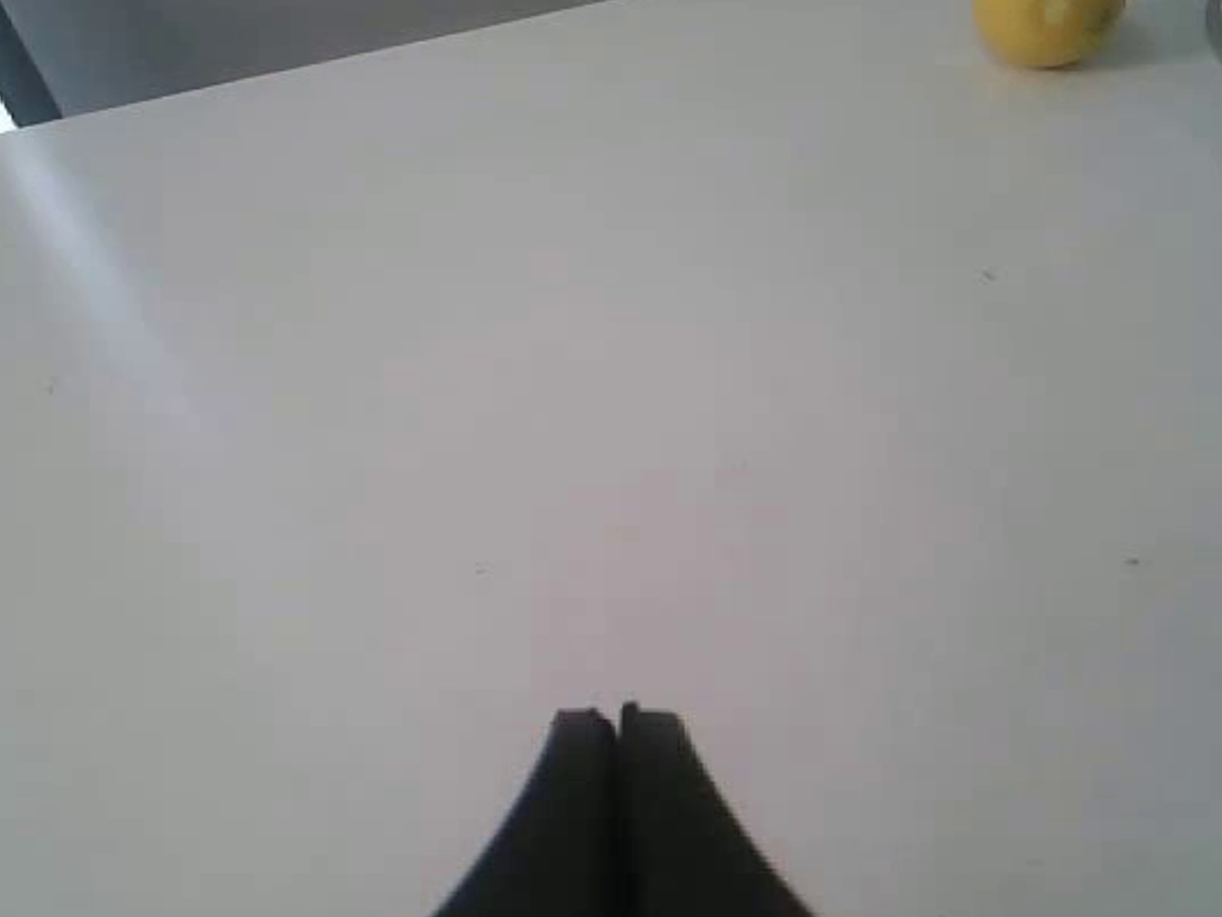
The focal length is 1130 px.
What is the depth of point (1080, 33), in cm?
46.7
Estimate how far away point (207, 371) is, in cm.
43.1
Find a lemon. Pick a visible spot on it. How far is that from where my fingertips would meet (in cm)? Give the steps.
Where the fingertips would meet: at (616, 792), depth ~ 12.0 cm
Lemon: at (1030, 26), depth ~ 47.2 cm
Ahead = object depth - fingertip depth = 47.2 - 12.0 = 35.2 cm
Right of the fingertips ~ 17.6 cm
Down from the fingertips ~ -22.4 cm
Distance = sqrt(ahead**2 + right**2 + down**2) = sqrt(35.2**2 + 17.6**2 + (-22.4)**2) = 45.3 cm
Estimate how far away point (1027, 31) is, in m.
0.475
